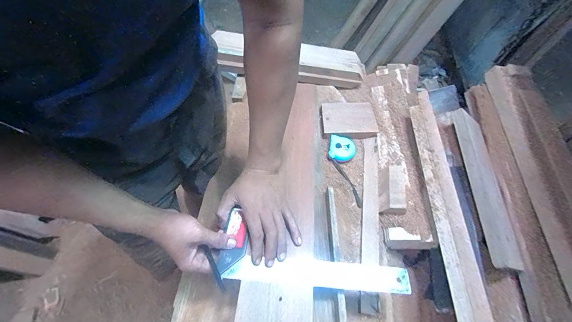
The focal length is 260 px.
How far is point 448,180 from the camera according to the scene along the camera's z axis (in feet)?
1.829

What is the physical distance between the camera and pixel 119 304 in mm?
1028

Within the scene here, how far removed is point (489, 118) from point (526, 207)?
246mm

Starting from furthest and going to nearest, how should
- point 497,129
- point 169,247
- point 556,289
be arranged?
point 497,129, point 556,289, point 169,247

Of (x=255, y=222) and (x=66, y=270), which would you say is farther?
(x=66, y=270)

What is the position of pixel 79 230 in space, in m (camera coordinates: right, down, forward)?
(-0.890, 0.298, 1.142)

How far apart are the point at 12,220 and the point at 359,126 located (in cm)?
129.6

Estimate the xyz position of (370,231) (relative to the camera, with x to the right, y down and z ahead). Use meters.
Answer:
(0.184, 0.153, 0.566)

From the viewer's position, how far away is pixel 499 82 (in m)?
0.707

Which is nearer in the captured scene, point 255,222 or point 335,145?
point 255,222

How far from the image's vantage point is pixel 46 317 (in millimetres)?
997

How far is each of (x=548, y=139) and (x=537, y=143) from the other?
0.084 feet

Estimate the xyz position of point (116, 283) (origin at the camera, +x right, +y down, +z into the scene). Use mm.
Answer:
(-679, 490, 1059)

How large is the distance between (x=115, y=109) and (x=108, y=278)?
1012mm

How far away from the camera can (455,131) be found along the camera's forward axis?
67.7 centimetres

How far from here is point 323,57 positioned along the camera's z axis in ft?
2.711

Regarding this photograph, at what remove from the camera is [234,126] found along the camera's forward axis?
74.1cm

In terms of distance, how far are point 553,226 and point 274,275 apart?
63.4 centimetres

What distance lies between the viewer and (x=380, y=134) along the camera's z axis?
714 millimetres

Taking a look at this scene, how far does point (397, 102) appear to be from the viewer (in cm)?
76.1

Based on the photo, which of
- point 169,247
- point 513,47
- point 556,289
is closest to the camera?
point 169,247

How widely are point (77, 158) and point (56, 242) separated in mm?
1110

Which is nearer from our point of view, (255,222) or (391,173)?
(255,222)
